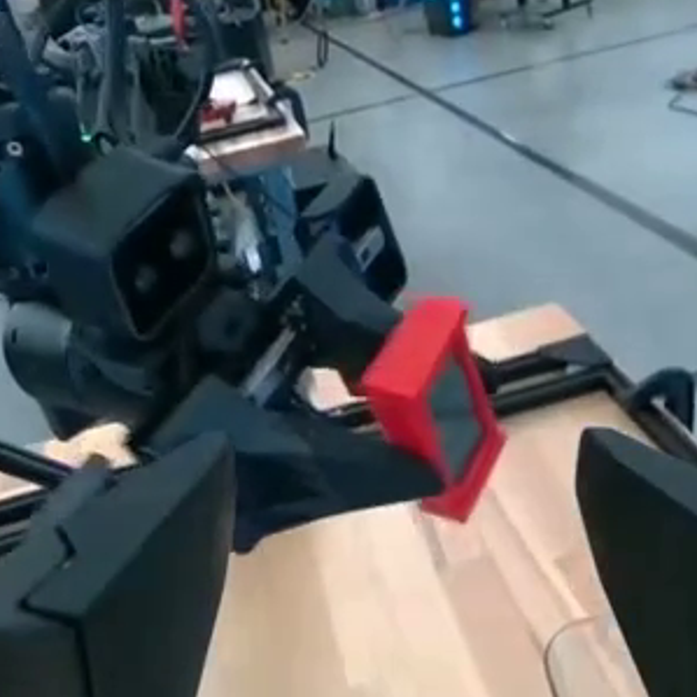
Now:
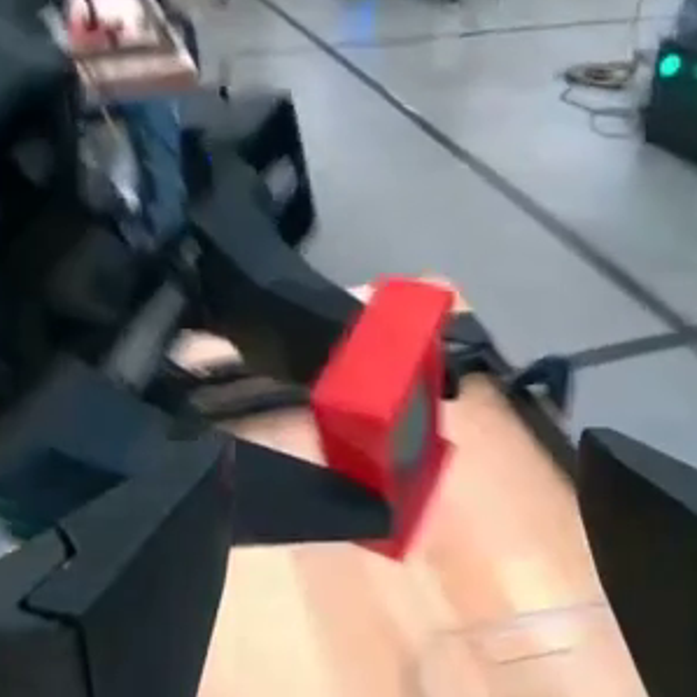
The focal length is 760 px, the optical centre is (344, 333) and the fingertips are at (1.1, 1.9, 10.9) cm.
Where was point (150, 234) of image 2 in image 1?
[273, 288]
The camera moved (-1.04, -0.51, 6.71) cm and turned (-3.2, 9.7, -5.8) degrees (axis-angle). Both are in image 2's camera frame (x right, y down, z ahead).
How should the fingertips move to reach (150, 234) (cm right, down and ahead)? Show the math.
In image 1: (273, 288)
Lens distortion: small
With the camera's turn undone = (273, 288) rotated by (3.2, -9.7, 5.8) degrees = (147, 229)
Parallax in y = 229 - 234 = -5 px, too small to triangulate
Depth by eye ≈ 20.9 cm
Right of the camera = (x - centre x) · depth / focal length = (150 - 344) · 20.9 / 760 = -5.3 cm
Down from the camera = (y - centre y) · depth / focal length = (234 - 333) · 20.9 / 760 = -2.7 cm
From the fingertips = (right, down, depth) - fingertips = (-5.3, -2.7, 20.9) - (1.1, 1.9, 10.9) = (-6.4, -4.6, 10.0) cm
Would the fingertips close on that exact spot? no
